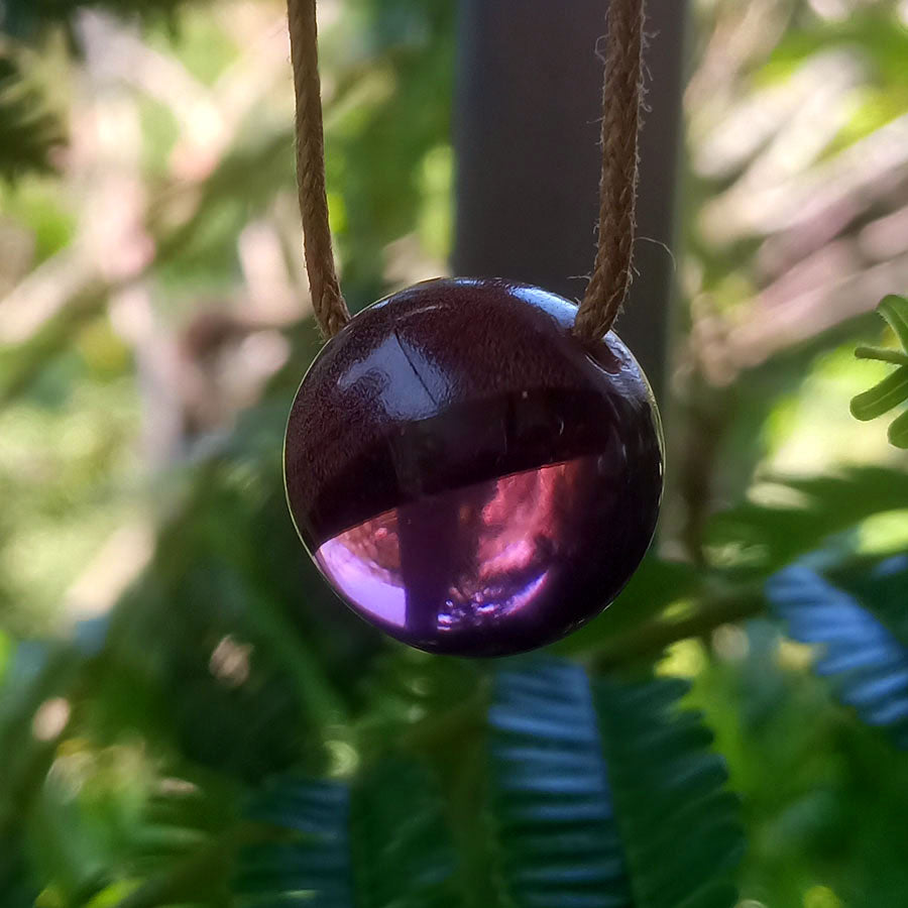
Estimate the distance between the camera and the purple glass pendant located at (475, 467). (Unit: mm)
97 millimeters

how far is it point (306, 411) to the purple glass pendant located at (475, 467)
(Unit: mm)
14 millimeters

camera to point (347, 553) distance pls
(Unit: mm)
100 millimeters

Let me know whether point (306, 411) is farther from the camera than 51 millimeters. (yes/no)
yes

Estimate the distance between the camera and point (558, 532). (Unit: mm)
98 millimeters

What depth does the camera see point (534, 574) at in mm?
98 millimeters

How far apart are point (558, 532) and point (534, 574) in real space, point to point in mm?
3 millimeters

